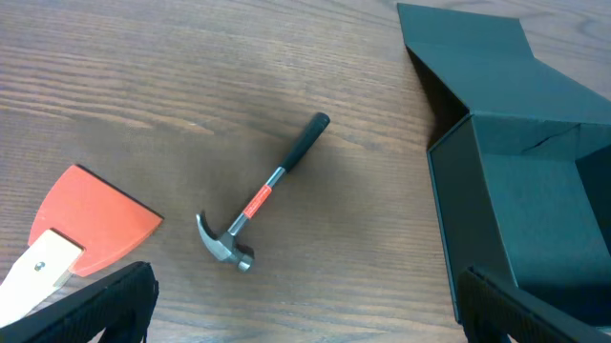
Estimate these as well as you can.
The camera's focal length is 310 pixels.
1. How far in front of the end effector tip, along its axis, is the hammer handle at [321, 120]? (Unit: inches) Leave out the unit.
10.2
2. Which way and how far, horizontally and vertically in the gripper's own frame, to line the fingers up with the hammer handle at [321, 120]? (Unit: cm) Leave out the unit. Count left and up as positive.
-1.5, -2.7
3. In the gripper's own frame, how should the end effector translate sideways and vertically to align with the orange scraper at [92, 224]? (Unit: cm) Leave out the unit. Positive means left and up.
+18.2, -8.2
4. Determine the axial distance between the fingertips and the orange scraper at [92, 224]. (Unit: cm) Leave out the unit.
14.2
